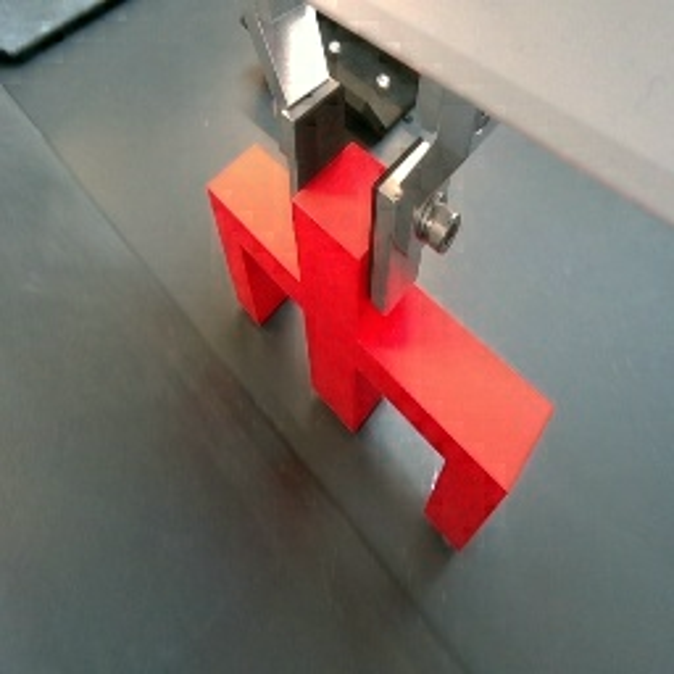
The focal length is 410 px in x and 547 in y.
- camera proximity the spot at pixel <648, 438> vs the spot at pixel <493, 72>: The spot at pixel <493, 72>
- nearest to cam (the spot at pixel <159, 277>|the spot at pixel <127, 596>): The spot at pixel <127, 596>
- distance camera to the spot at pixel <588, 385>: 225 mm
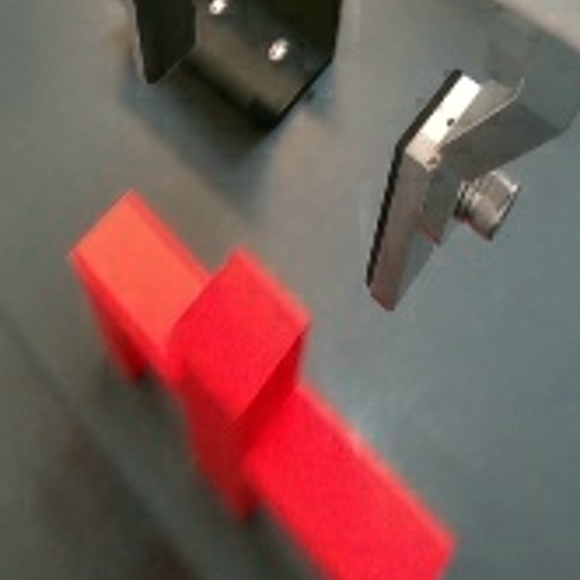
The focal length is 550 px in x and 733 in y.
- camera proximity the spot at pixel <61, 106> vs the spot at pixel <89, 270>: The spot at pixel <89, 270>
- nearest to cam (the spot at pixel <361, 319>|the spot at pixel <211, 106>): The spot at pixel <361, 319>
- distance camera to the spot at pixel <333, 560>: 173 mm
